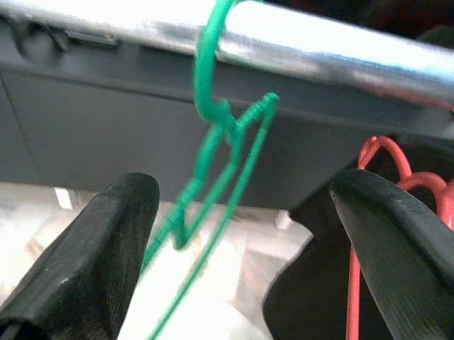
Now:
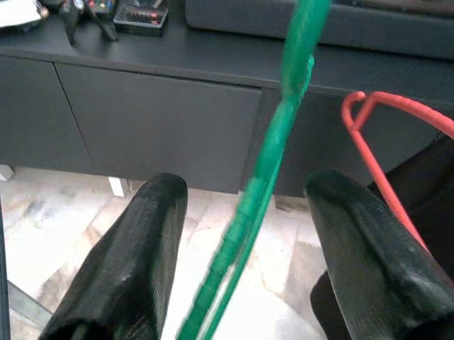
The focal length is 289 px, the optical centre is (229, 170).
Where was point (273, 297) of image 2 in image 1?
[225, 305]
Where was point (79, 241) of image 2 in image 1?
[19, 258]
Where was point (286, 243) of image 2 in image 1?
[236, 251]
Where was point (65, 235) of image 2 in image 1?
[2, 251]
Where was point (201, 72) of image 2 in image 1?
[153, 87]
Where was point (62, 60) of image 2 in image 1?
[9, 68]
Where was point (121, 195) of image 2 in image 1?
[69, 207]
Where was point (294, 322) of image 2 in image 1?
[244, 327]
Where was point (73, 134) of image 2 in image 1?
[17, 142]
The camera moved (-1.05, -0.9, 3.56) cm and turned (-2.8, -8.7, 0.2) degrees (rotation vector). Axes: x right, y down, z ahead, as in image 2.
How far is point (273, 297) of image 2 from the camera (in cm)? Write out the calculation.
Match in image 1: (225, 305)
Lens distortion: small
Without the rotation = (225, 305) rotated by (2.8, 8.7, -0.2) degrees = (269, 289)
Disparity in y = 289 - 297 = -8 px, too small to triangulate
Estimated depth ≈ 80.0 cm
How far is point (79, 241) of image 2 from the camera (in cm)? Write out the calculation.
Match in image 1: (19, 258)
Lens distortion: small
Without the rotation = (19, 258) rotated by (2.8, 8.7, -0.2) degrees = (82, 236)
Disparity in y = 236 - 241 = -5 px, too small to triangulate
Estimated depth ≈ 84.4 cm
